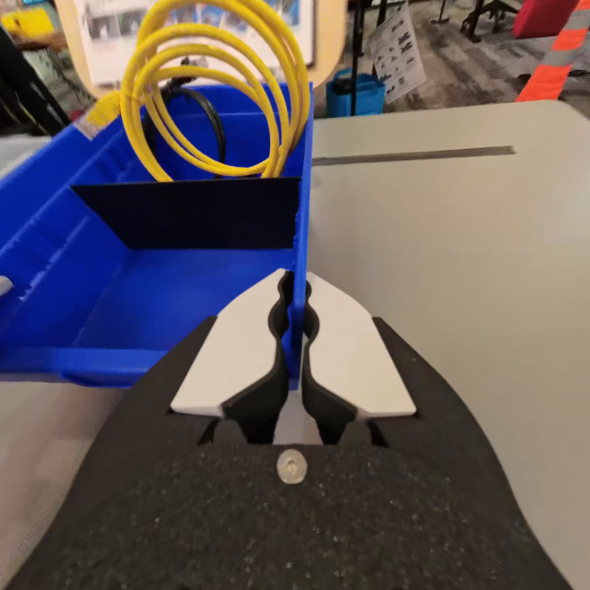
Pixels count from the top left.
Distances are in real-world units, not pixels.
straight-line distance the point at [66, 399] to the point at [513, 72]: 357.7 centimetres
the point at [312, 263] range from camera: 28.2 centimetres
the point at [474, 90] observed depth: 207.8 centimetres
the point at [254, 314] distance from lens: 9.5 centimetres
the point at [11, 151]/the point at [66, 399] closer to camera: The point at [66, 399]
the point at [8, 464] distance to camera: 19.4 centimetres
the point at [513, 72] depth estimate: 219.9 centimetres
